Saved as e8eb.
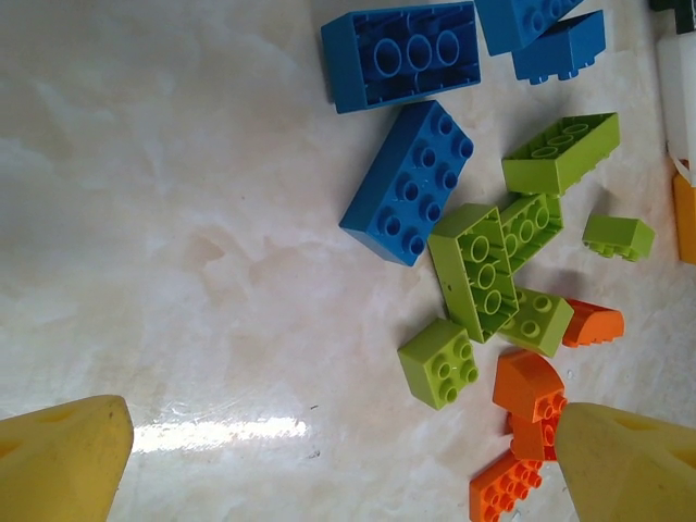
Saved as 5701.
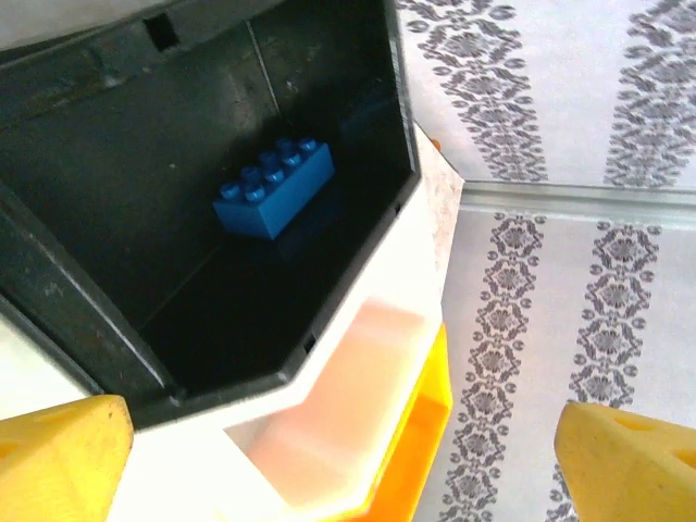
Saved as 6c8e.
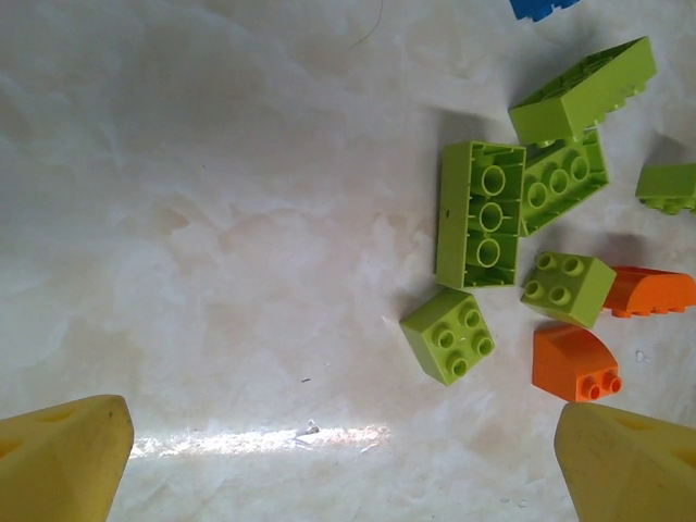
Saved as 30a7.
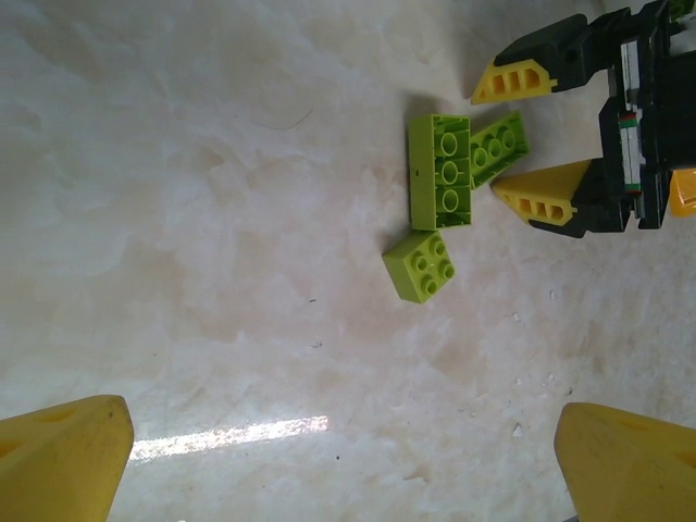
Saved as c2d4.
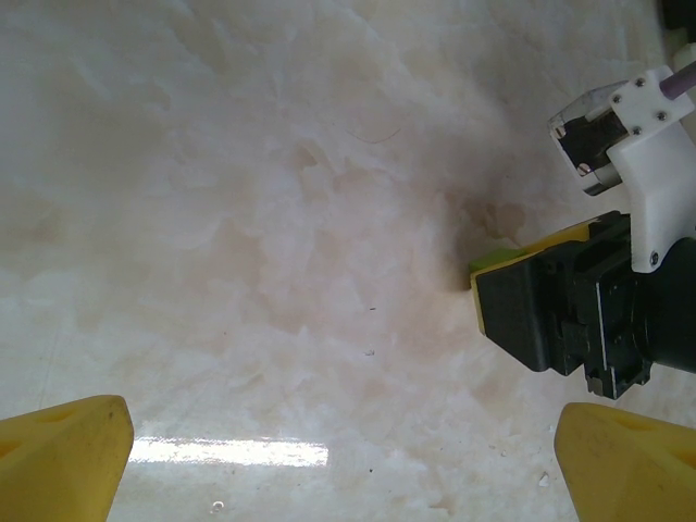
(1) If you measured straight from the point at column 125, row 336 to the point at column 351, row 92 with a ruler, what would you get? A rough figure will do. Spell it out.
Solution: one hundred fifty-four millimetres
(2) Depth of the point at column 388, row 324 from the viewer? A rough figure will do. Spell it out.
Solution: two hundred forty-two millimetres
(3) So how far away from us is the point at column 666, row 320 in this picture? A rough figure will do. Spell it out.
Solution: one hundred seventy-one millimetres
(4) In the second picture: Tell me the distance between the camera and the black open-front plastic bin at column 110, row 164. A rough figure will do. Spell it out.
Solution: one hundred sixty-five millimetres
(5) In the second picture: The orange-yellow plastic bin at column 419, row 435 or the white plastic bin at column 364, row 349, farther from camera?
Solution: the orange-yellow plastic bin
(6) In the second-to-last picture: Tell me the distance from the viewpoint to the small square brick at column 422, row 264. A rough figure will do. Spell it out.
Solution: two hundred forty-three millimetres
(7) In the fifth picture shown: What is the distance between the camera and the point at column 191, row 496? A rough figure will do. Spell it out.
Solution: one hundred ninety-five millimetres
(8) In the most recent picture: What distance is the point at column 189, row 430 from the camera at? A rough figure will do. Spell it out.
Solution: one hundred ninety-one millimetres
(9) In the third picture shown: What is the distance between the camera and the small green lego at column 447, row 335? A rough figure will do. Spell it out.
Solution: one hundred ninety-one millimetres
